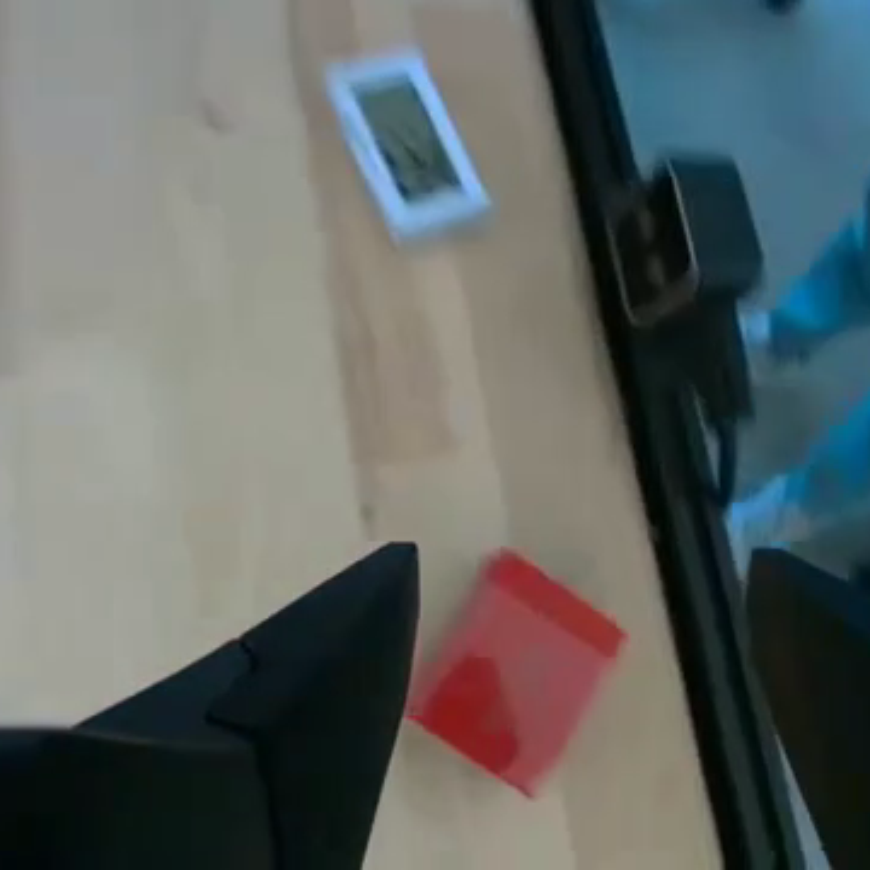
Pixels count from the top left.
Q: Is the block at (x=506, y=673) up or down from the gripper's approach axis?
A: You'd move down.
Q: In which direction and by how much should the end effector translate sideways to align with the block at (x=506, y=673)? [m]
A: Around 0.011 m left.
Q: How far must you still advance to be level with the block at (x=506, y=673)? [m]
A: Approx. 0.088 m.
